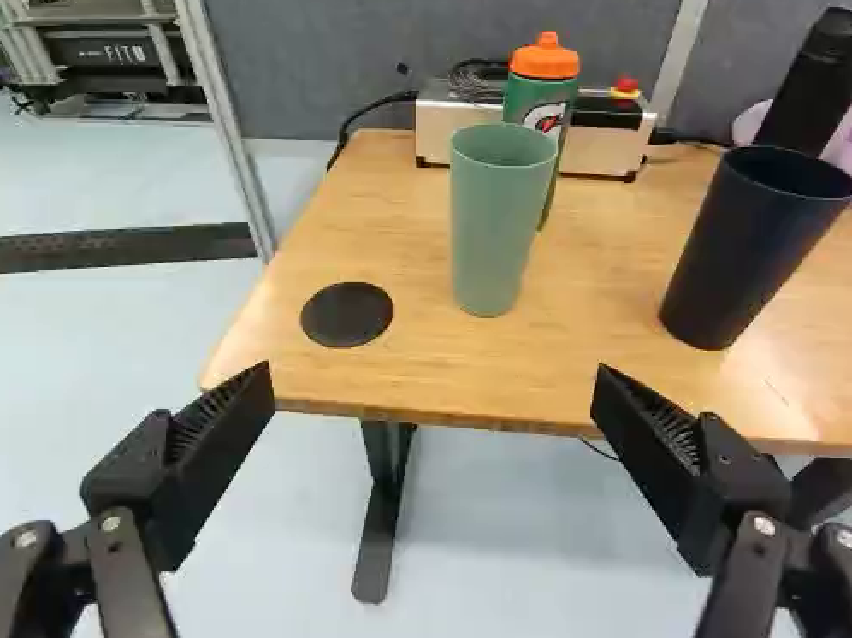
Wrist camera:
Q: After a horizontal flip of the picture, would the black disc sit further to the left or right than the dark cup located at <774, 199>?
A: right
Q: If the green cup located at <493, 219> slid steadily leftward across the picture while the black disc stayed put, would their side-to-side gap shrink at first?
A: yes
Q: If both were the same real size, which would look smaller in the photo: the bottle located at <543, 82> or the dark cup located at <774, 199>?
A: the bottle
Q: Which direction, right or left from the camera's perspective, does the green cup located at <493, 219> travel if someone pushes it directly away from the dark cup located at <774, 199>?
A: left
